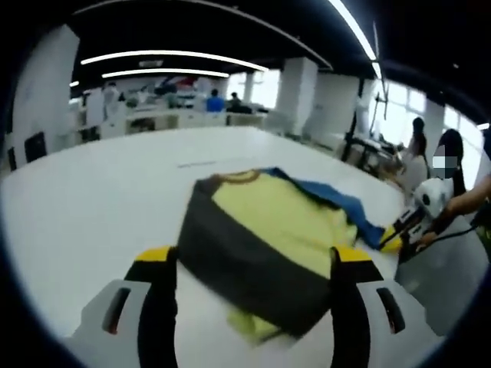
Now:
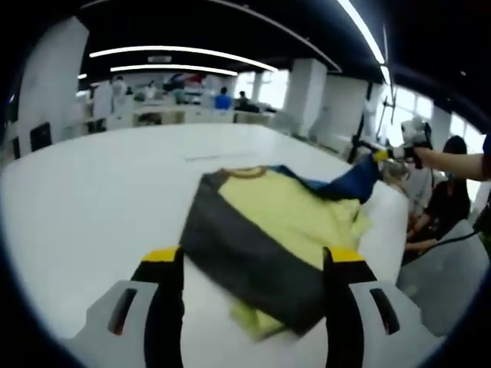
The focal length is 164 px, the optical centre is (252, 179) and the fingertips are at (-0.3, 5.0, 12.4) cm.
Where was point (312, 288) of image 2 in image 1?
[309, 292]
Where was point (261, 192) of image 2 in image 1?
[255, 196]
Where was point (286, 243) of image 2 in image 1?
[281, 248]
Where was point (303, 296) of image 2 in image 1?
[300, 300]
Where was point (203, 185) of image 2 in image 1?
[197, 192]
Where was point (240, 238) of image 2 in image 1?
[235, 244]
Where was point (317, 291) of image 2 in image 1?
[315, 295]
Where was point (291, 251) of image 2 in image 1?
[286, 256]
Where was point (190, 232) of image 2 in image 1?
[185, 241]
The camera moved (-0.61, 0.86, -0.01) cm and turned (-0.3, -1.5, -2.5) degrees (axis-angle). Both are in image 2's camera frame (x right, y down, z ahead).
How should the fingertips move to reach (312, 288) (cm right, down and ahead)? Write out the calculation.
In image 1: (309, 292)
Lens distortion: too large to triangulate
Depth ~ 15.5 cm
Right of the camera ~ 7.3 cm
Down from the camera ~ 13.2 cm
From the fingertips = (right, down, depth) - fingertips = (7.3, 13.2, 15.5) - (-0.3, 5.0, 12.4) = (7.6, 8.2, 3.1) cm
Between the fingers? no
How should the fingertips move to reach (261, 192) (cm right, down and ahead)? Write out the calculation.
In image 1: (255, 196)
Lens distortion: small
Without the rotation = (255, 196) rotated by (0.3, 1.5, 2.5) degrees = (259, 195)
Parallax in y = 195 - 192 = 3 px, too small to triangulate
Depth ~ 35.5 cm
Right of the camera = (x - centre x) * depth / focal length = (261 - 252) * 35.5 / 164 = 1.9 cm
Down from the camera = (y - centre y) * depth / focal length = (192 - 179) * 35.5 / 164 = 2.8 cm
From the fingertips = (right, down, depth) - fingertips = (1.9, 2.8, 35.5) - (-0.3, 5.0, 12.4) = (2.2, -2.2, 23.1) cm
Between the fingers? no
